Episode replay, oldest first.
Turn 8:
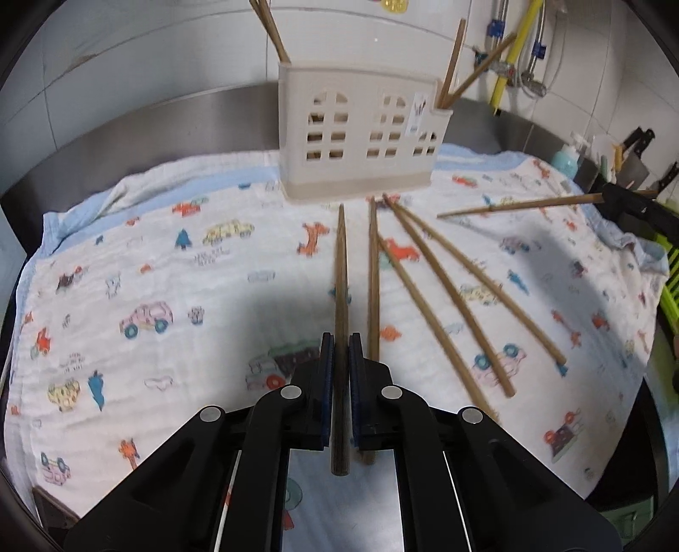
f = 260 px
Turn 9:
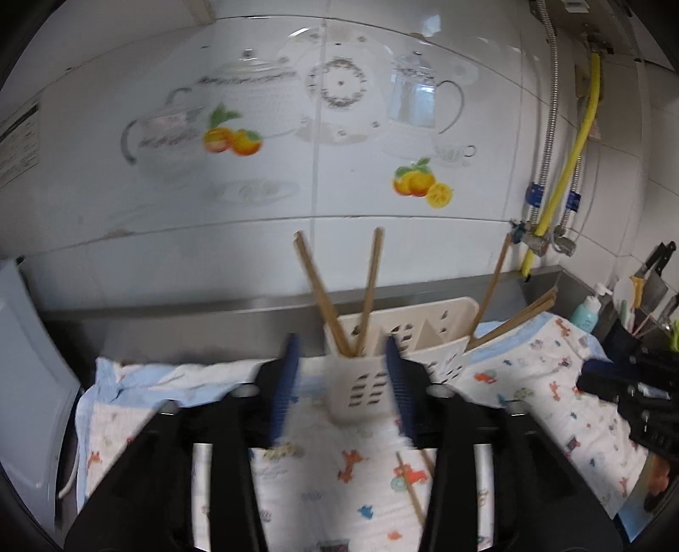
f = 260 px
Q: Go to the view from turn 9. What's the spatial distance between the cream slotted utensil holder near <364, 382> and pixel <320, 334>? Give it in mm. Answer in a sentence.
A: It's about 129 mm.
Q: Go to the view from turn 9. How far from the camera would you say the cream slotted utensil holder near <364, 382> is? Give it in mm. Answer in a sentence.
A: I'd estimate 251 mm.
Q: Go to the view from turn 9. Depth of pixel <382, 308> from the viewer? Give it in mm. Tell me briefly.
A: Depth: 376 mm.
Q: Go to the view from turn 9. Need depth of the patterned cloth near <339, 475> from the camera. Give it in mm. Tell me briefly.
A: 237 mm from the camera.
